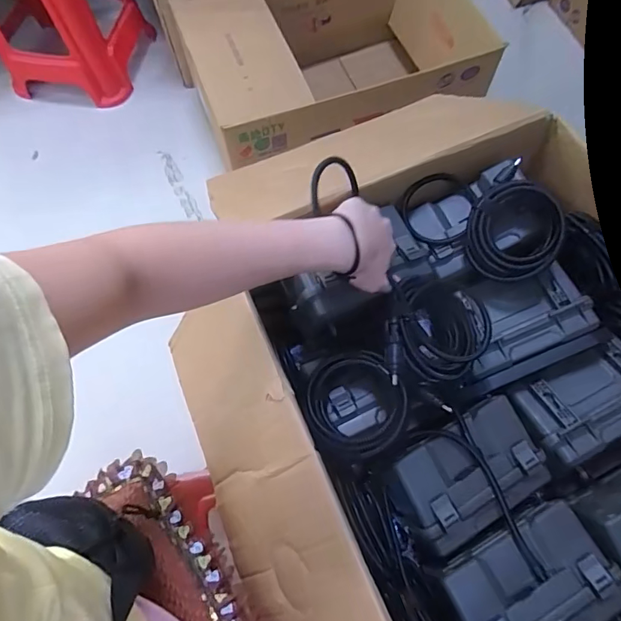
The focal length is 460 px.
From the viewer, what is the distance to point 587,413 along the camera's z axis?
1.722 feet

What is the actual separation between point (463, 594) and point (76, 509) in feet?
1.274

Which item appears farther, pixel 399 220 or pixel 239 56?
pixel 239 56

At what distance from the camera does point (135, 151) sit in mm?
1307

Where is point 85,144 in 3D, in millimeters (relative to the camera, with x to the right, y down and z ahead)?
(-664, -489, 1363)

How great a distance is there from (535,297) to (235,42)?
2.829 feet

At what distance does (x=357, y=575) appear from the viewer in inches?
16.09

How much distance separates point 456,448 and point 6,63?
153.5cm

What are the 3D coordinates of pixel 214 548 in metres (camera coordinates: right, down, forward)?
(-0.107, 0.265, 0.514)

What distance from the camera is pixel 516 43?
1.532m

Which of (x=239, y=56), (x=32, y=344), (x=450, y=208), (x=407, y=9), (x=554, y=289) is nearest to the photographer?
(x=32, y=344)

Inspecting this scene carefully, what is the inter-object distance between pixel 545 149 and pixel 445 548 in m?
0.520

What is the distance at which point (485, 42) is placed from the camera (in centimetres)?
123.3

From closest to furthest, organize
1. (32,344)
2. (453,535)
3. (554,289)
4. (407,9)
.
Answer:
(32,344) < (453,535) < (554,289) < (407,9)

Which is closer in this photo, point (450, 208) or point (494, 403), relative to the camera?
point (494, 403)

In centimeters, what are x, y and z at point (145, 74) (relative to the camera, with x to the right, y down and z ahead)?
(-50.2, -71.9, 140.9)

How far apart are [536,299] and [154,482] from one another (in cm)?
49.8

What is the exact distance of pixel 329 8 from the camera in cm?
125.3

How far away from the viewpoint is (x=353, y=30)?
1.320 m

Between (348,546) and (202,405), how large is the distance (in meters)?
0.279

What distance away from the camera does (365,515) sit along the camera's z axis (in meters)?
0.500

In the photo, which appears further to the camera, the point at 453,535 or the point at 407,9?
the point at 407,9

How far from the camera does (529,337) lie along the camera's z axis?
0.545 metres
